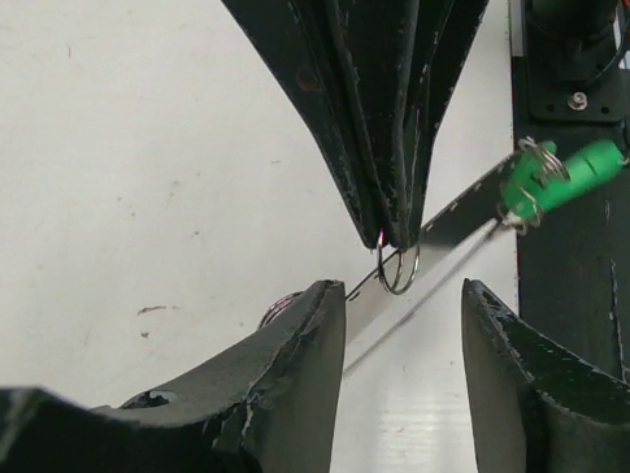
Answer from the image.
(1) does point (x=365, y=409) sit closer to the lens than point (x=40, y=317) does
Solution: yes
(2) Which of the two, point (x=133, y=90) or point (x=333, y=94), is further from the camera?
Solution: point (x=133, y=90)
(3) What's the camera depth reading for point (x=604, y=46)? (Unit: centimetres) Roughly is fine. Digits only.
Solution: 40
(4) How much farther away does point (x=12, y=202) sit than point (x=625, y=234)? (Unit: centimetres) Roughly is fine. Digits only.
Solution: 7
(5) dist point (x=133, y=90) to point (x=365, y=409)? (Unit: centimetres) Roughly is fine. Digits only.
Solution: 29
